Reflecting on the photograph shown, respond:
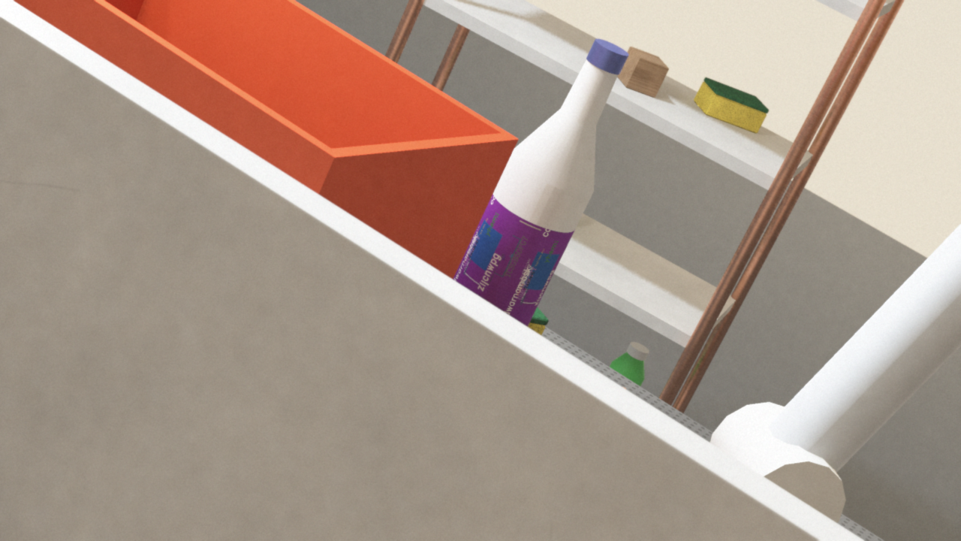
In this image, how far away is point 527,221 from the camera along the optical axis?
1.47 meters

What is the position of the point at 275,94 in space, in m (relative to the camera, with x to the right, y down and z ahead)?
(-0.170, -0.146, 1.501)

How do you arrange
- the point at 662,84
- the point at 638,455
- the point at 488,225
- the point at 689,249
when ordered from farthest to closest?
the point at 689,249 > the point at 662,84 > the point at 488,225 > the point at 638,455

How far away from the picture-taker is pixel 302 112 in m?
1.49

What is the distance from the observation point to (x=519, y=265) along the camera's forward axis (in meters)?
1.48

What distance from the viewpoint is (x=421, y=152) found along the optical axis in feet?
4.21

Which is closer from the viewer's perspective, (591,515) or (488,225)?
(591,515)

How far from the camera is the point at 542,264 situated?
149.0cm

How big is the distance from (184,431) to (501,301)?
2.788 feet

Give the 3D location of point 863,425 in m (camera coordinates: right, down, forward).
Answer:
(0.267, 0.108, 1.263)

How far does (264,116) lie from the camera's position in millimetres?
1205

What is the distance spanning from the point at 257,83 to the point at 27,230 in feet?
2.78

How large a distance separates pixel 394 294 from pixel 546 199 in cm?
86.0

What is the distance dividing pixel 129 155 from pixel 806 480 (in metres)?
0.73

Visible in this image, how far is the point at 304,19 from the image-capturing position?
58.23 inches

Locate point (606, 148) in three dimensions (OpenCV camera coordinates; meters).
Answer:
(0.355, -0.345, 5.106)

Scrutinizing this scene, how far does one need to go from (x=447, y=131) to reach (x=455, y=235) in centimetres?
8.5

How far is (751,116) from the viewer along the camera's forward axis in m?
2.49

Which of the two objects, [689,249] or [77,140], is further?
[689,249]

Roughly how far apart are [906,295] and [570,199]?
317mm

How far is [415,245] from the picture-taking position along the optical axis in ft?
4.45

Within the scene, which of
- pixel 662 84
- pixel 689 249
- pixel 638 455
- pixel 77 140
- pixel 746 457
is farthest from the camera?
pixel 689 249

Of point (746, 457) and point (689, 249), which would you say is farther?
point (689, 249)
